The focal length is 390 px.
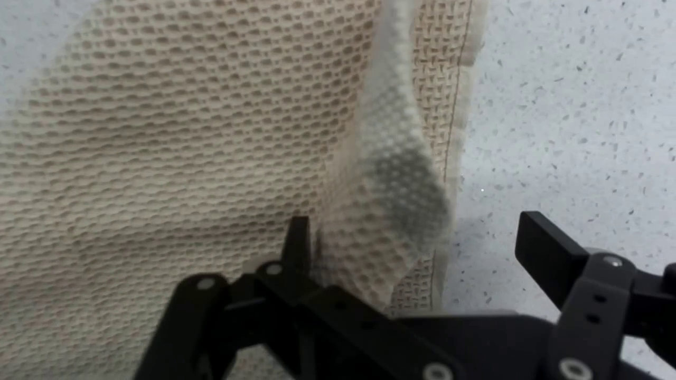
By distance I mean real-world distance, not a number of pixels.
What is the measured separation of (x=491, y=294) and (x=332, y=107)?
4.96 inches

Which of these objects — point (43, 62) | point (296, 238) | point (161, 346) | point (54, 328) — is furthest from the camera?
point (54, 328)

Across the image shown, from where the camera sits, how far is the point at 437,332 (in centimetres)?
8.8

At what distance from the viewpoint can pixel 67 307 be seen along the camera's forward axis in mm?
179

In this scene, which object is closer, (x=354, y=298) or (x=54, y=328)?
(x=354, y=298)

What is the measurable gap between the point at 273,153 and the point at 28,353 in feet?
0.504

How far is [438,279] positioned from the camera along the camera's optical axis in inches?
7.53

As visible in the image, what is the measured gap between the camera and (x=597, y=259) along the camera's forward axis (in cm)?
11.3

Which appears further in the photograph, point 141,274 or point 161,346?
point 141,274

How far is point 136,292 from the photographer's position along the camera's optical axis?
0.590ft

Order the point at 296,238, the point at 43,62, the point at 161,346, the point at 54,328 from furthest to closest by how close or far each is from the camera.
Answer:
the point at 54,328, the point at 43,62, the point at 296,238, the point at 161,346

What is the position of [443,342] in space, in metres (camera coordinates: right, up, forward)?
(0.022, -0.035, 0.085)

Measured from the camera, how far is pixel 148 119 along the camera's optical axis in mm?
152

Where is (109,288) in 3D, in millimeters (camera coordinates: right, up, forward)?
(-107, -48, 178)

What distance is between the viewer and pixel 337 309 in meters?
0.089

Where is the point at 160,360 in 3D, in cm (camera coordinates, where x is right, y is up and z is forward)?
(-3.7, -3.6, 8.0)

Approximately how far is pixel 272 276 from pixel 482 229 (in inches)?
4.72

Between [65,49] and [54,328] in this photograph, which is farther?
[54,328]

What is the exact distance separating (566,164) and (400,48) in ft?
0.327

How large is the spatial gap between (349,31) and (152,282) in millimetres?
143

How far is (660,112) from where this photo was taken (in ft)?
0.577

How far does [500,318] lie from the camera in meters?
0.090

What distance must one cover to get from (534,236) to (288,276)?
3.72 inches
